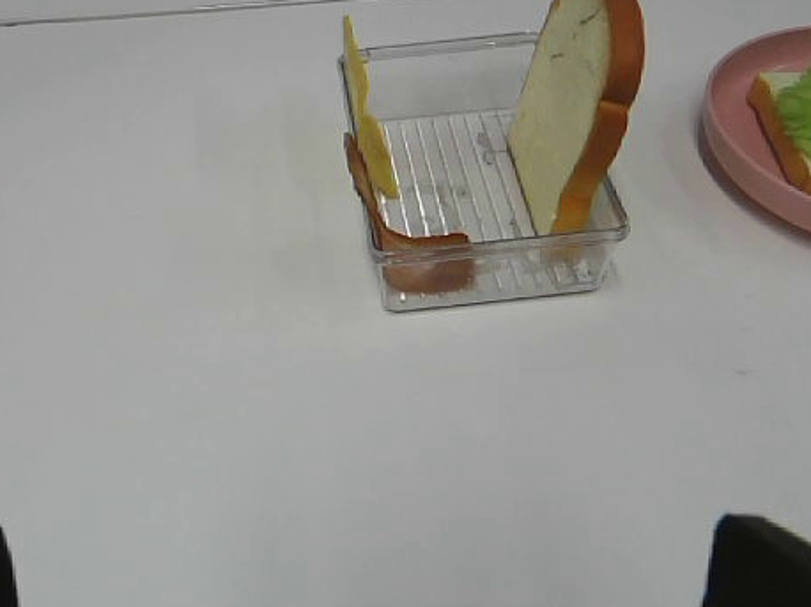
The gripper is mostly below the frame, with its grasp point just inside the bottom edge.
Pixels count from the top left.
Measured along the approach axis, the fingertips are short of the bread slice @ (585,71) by 0.363 m.
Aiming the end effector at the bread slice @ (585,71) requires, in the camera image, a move up.
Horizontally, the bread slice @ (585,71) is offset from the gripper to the right.
